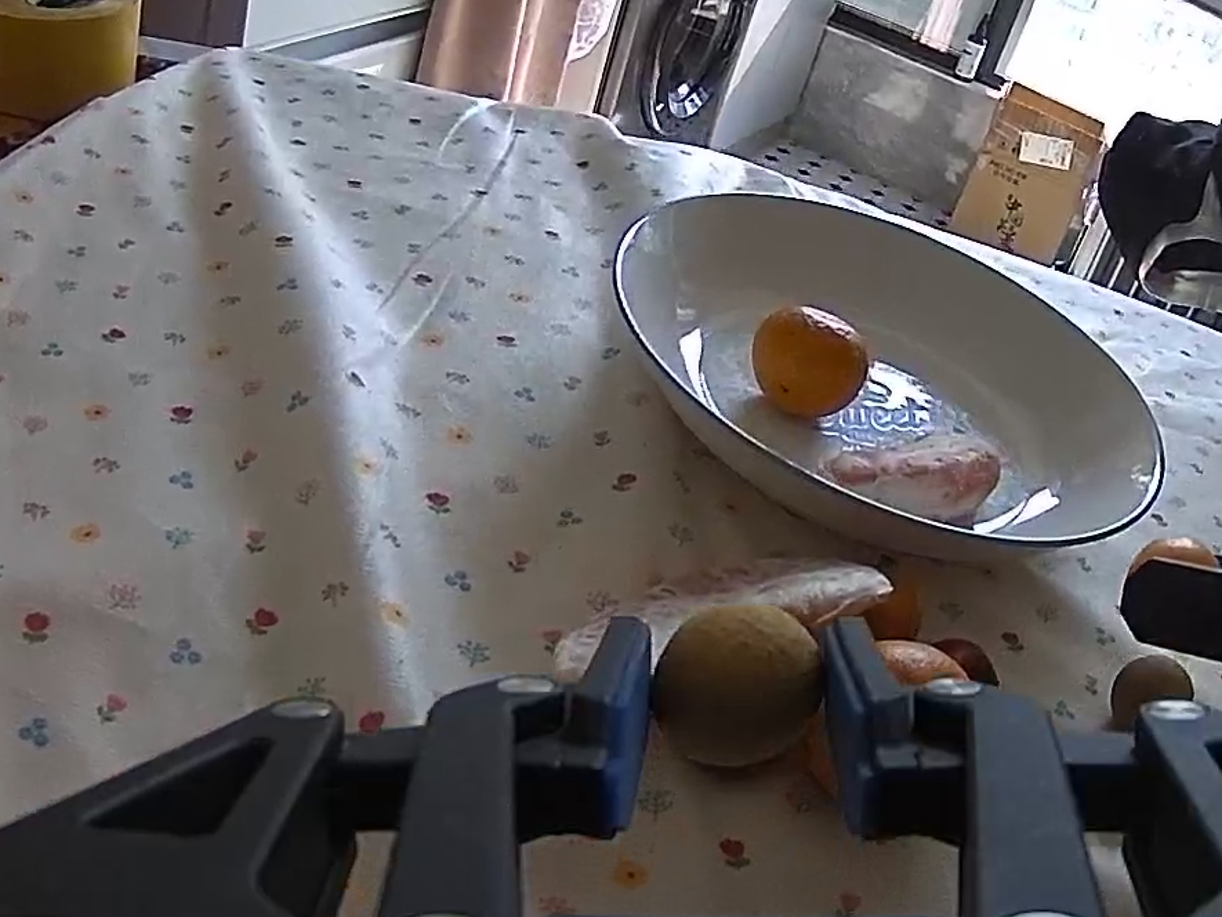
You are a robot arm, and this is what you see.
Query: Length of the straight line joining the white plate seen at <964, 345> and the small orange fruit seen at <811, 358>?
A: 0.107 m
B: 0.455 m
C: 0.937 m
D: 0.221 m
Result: A
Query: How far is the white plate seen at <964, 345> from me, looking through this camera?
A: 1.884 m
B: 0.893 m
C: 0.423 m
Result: C
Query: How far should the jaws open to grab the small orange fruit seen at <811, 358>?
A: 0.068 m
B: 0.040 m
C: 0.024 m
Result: B
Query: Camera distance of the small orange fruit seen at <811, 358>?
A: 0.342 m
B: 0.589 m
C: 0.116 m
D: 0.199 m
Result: A
